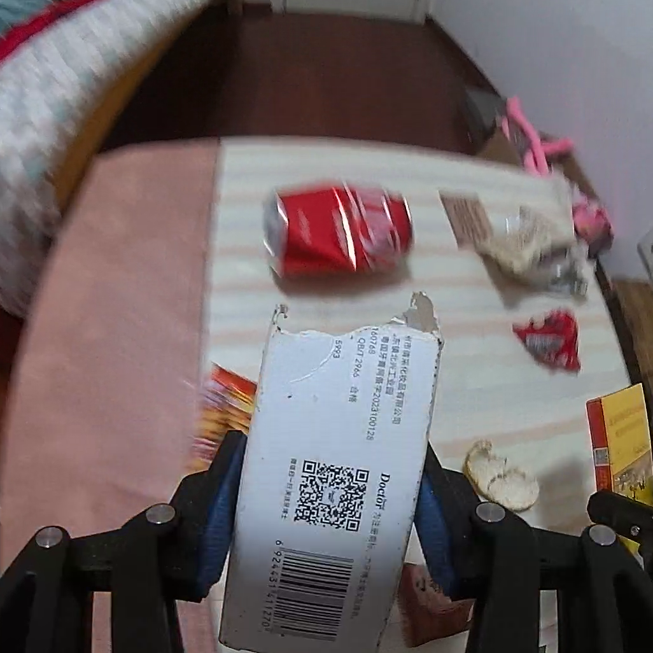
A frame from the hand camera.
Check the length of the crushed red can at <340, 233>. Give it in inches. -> 4.3
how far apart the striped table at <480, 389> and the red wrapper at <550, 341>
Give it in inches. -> 2.8
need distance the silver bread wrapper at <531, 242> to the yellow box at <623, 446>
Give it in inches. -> 7.2
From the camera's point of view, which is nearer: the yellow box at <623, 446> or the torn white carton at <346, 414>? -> torn white carton
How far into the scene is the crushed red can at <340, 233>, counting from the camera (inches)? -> 11.0
